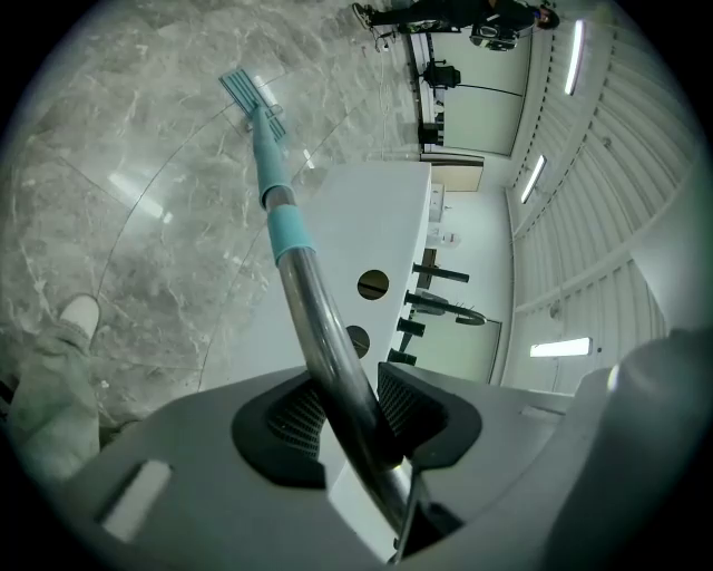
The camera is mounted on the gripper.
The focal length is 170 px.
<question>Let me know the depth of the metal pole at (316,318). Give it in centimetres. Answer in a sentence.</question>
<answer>Relative to the camera, the metal pole at (316,318) sits at a depth of 9.8 centimetres.</answer>
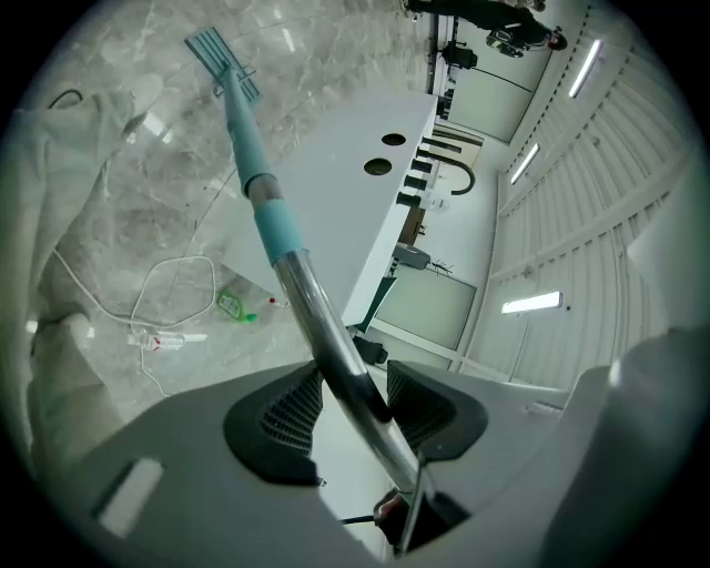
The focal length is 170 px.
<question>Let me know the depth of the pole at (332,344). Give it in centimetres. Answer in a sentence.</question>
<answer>Relative to the camera, the pole at (332,344) sits at a depth of 9.3 centimetres.</answer>
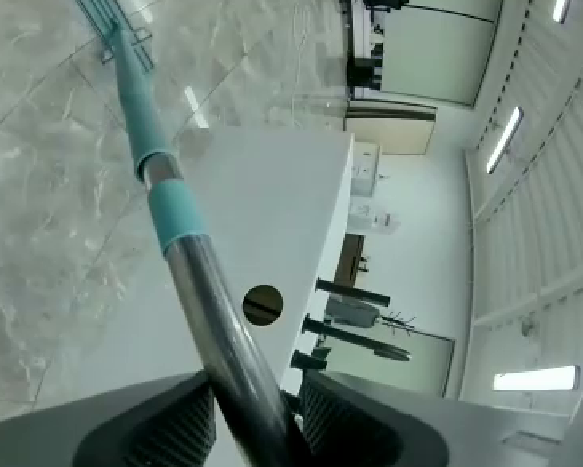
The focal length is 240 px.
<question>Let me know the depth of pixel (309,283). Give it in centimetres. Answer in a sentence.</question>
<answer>Relative to the camera, pixel (309,283) sits at a depth of 60.6 centimetres.</answer>
